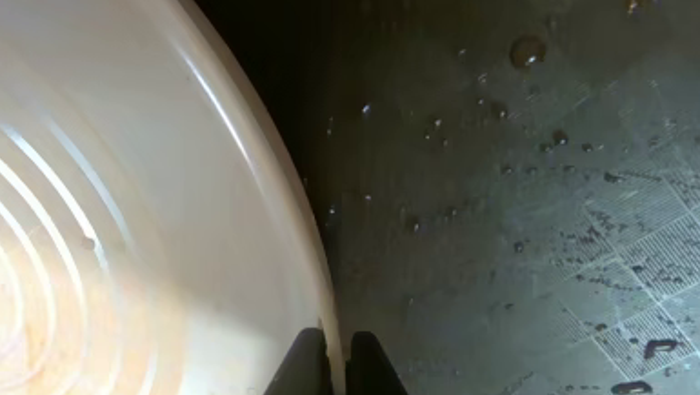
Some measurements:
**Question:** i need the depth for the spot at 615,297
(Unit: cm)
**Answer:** Roughly 10.4 cm from the viewpoint.

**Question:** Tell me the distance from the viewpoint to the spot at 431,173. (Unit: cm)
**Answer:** Approximately 9.8 cm.

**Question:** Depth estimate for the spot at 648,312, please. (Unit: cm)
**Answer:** It's about 10.4 cm away.

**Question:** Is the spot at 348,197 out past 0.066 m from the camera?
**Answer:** Yes

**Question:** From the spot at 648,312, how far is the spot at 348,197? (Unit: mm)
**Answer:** That's roughly 55 mm.

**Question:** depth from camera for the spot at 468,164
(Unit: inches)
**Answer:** Depth: 3.8 in.

